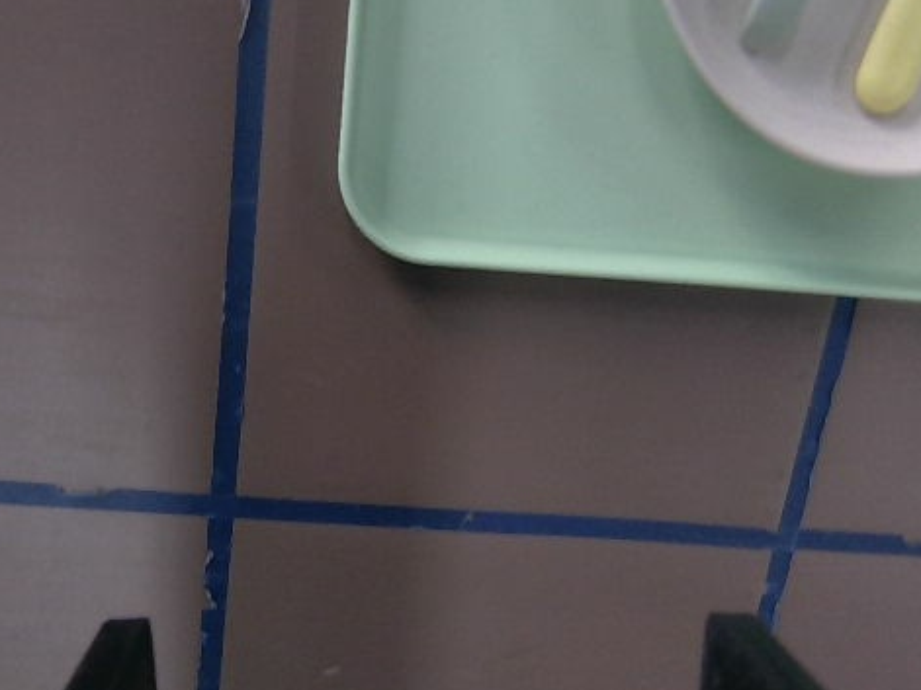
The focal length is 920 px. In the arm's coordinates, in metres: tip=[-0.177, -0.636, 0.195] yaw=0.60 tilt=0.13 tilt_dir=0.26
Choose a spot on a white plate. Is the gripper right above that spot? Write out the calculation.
White plate: pixel (794, 90)
Spot straight below the gripper: (336, 387)
Offset right in the image ≈ 0.176 m
Offset up in the image ≈ 0.109 m
Image right, in the arm's axes = (cos(yaw), sin(yaw)) = (cos(0.60), sin(0.60)) = (0.825, 0.565)
Image up, in the arm's axes = (-sin(yaw), cos(yaw)) = (-0.565, 0.825)
Move = offset right * image right + offset up * image up = 0.176 * (0.825, 0.565) + 0.109 * (-0.565, 0.825) = (0.084, 0.189) m
Target = tip + move = (-0.177, -0.636) + (0.084, 0.189) = (-0.093, -0.447) m
Distance to move = sqrt(0.084^2 + 0.189^2) = 0.207 m
Lined up (within 0.02 m)? 0.207 >= 0.02, so no
